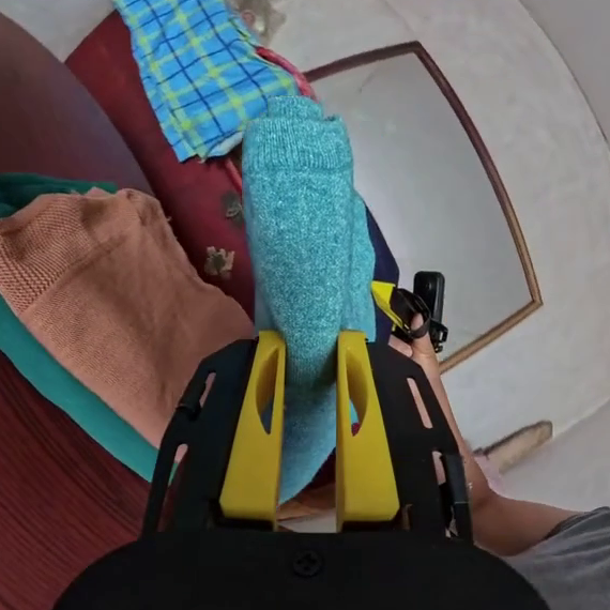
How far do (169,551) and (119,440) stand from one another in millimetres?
308

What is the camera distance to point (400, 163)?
1479mm

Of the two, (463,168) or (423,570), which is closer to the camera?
(423,570)

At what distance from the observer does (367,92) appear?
137.3cm

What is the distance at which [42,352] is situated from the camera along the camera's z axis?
220 mm

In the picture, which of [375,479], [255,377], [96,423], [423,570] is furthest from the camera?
[96,423]

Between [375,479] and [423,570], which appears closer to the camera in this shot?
[423,570]

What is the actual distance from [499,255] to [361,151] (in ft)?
3.310

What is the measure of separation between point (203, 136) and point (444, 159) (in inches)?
48.41

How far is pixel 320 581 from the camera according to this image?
0.039 metres

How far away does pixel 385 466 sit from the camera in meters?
0.068

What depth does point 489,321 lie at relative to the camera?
5.644 ft

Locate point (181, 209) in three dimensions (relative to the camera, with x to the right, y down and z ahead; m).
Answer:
(-0.460, -0.368, 1.053)

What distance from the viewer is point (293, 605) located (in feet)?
0.115

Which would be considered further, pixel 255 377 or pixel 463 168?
pixel 463 168

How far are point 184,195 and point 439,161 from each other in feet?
4.260

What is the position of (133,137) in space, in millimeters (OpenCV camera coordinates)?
(-629, -641, 926)

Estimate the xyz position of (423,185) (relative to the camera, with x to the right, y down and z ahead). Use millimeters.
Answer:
(637, -654, 1506)

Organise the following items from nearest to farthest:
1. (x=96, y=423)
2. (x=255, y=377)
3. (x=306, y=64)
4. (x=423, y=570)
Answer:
(x=423, y=570)
(x=255, y=377)
(x=96, y=423)
(x=306, y=64)

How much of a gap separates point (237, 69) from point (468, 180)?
1.290 m

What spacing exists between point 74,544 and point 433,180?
6.086 ft

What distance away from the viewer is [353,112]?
1412mm

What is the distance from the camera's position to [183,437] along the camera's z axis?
73 mm
